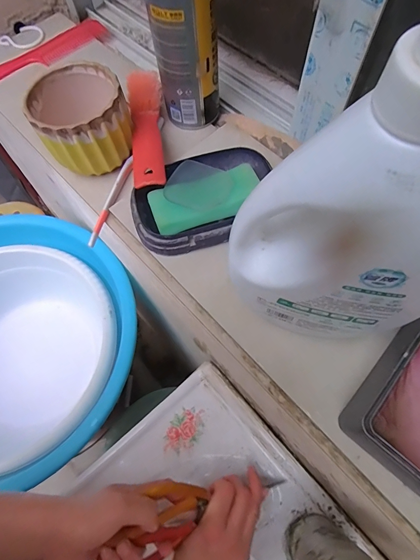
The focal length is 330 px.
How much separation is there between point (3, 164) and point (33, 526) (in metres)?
1.268

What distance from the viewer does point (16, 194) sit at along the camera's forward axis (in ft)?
4.451

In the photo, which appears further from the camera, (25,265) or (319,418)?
(25,265)

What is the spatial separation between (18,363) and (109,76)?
61.8cm

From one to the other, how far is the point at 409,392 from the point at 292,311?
10.0 cm

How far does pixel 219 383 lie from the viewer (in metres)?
0.463

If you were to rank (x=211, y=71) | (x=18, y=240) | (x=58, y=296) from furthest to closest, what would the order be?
(x=58, y=296) → (x=18, y=240) → (x=211, y=71)

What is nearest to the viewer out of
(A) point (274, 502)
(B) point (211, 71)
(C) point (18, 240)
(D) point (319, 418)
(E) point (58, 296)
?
(D) point (319, 418)

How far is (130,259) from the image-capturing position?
526mm

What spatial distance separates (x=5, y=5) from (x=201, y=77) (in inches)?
14.41

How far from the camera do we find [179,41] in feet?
1.009

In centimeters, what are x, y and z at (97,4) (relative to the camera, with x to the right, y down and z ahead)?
(-18.4, -45.3, 53.7)

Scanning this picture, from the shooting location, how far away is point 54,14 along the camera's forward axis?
51.1 centimetres

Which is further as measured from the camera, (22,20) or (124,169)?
(22,20)

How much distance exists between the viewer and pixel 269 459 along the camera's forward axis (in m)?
0.429

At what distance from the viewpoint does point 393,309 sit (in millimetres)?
196

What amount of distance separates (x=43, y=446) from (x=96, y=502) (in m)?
0.255

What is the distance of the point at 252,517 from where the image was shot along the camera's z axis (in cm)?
36.6

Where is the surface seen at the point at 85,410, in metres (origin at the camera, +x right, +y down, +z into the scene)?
(-0.192, 0.201, 0.505)

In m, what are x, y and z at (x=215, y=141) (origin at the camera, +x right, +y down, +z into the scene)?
(0.006, -0.166, 0.392)

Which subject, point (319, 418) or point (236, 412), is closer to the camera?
point (319, 418)

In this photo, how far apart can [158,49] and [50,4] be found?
33.2 cm

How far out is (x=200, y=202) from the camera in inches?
12.59
